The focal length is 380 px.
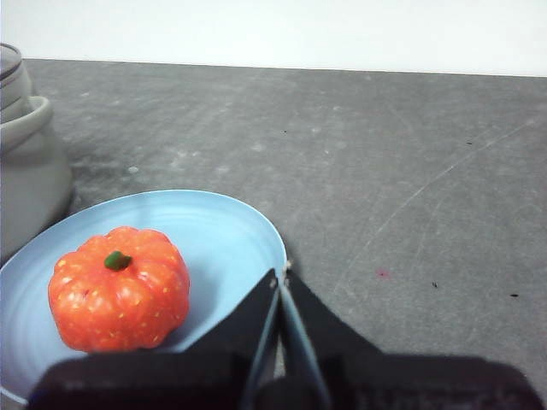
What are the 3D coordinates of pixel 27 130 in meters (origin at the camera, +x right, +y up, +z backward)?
(-0.159, 0.047, -0.244)

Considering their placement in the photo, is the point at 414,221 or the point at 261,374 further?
the point at 414,221

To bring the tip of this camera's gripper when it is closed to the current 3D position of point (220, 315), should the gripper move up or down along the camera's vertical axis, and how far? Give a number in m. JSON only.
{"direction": "down", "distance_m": 0.049}

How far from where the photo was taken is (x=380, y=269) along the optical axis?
29.3 cm

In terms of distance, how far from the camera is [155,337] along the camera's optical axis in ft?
0.723

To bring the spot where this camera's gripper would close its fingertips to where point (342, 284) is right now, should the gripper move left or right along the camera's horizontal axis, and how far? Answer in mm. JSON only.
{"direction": "right", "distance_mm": 45}

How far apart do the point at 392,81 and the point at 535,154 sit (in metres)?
0.287

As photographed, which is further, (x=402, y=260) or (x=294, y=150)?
(x=294, y=150)

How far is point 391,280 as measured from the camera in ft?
0.931

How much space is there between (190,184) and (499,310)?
0.971ft

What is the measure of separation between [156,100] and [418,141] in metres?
0.402

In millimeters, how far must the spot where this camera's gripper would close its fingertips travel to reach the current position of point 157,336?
123

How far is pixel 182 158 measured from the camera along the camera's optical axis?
17.76 inches

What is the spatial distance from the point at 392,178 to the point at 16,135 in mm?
322

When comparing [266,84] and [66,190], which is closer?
[66,190]

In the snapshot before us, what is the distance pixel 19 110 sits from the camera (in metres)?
0.272

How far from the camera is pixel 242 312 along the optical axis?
0.095 meters

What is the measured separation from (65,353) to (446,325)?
24.1 centimetres

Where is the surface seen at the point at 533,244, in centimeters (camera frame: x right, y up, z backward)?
(20.2, -3.3, -30.9)

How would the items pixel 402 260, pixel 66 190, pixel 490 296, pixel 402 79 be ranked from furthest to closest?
pixel 402 79 > pixel 66 190 > pixel 402 260 > pixel 490 296

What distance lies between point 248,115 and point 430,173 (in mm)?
269

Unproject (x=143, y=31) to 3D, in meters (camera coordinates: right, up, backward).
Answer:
(-0.275, 0.347, -0.777)

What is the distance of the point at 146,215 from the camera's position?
1.118ft

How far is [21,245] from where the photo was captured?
286 millimetres

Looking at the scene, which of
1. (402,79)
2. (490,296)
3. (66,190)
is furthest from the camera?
(402,79)

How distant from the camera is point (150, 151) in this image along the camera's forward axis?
468mm

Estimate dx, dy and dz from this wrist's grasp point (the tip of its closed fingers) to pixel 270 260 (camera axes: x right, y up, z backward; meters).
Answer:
(-0.007, -0.017, -0.157)
